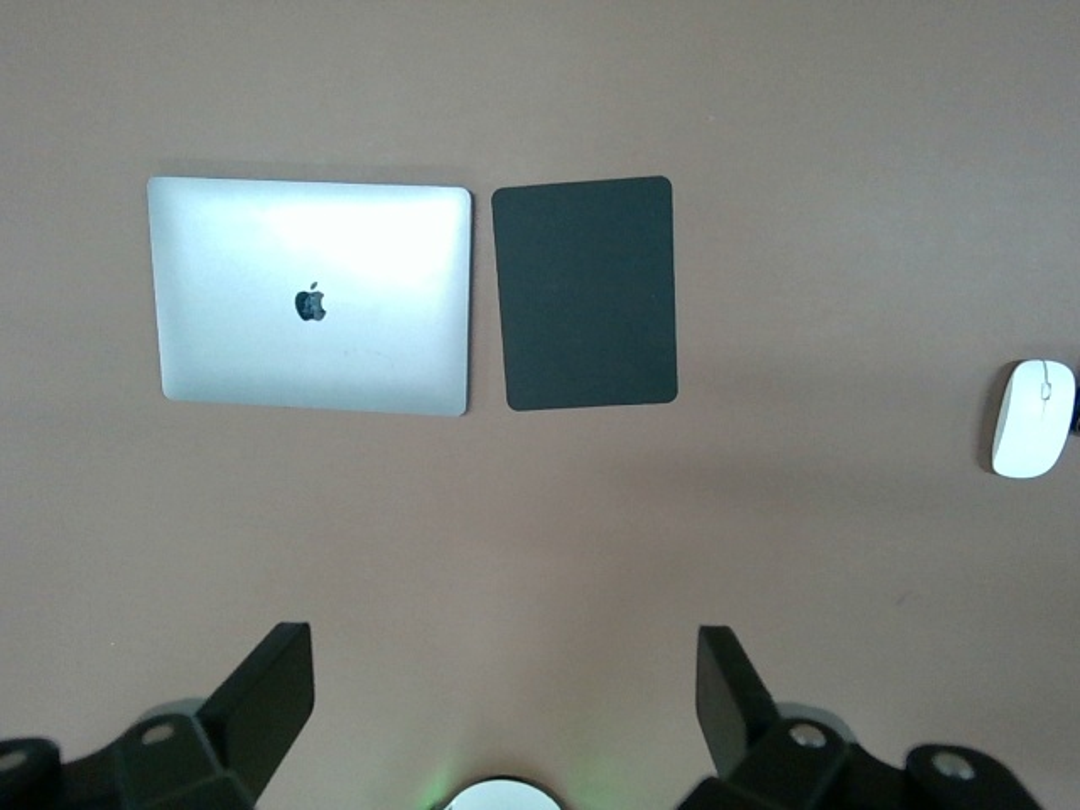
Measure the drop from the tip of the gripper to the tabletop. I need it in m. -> 0.477 m.
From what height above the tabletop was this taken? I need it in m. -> 0.624 m.
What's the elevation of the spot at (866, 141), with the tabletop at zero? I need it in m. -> 0.000 m.
